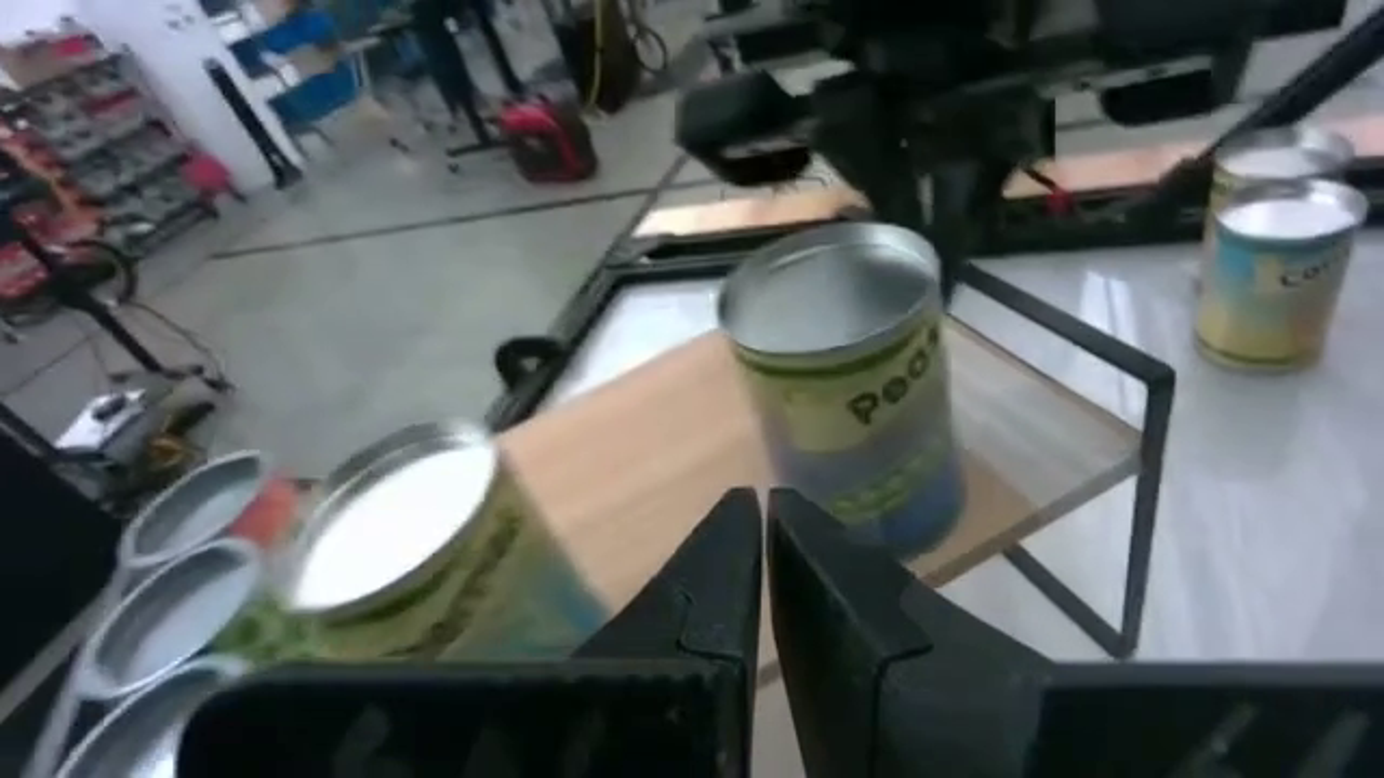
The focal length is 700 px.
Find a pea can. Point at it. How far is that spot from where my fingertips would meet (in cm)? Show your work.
Where the fingertips would meet: at (763, 517), depth: about 11.0 cm
Pea can: at (842, 379), depth: about 20.2 cm
Ahead = object depth - fingertip depth = 20.2 - 11.0 = 9.2 cm
Right of the fingertips: about 3.1 cm
Down from the fingertips: about -2.4 cm
Straight-line distance = sqrt(ahead^2 + right^2 + down^2) = sqrt(9.2^2 + 3.1^2 + (-2.4)^2) = 10.0 cm
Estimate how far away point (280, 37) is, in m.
5.326
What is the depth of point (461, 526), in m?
0.176
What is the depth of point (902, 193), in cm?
24.6
